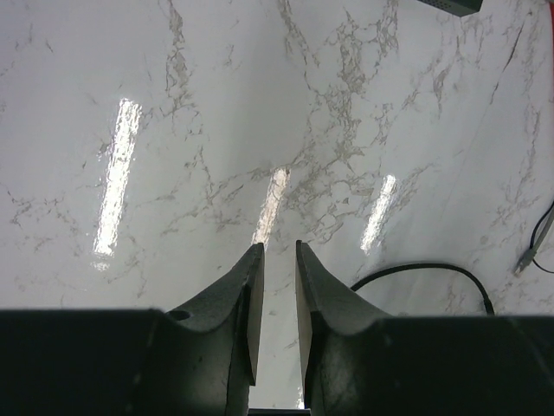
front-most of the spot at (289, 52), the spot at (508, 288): spot at (289, 52)
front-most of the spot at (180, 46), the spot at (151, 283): spot at (180, 46)
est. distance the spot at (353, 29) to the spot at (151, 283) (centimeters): 31
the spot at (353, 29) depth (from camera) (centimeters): 31
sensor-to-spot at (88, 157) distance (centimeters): 29
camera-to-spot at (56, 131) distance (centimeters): 28
